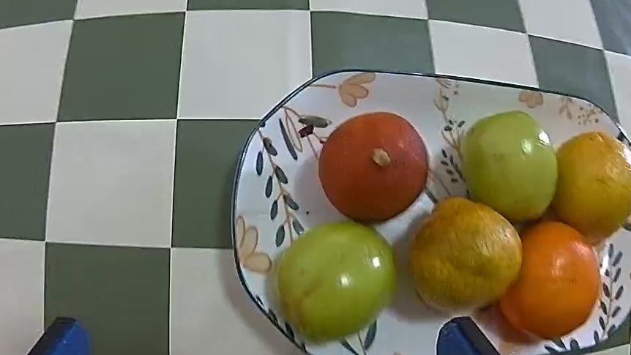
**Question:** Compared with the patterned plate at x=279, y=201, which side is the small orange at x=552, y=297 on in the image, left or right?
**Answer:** right

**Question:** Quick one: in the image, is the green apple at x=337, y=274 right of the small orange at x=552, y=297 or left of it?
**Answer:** left

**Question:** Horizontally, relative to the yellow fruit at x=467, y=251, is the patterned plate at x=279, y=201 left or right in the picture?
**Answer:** left

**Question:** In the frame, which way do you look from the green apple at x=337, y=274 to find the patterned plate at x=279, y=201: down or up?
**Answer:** up

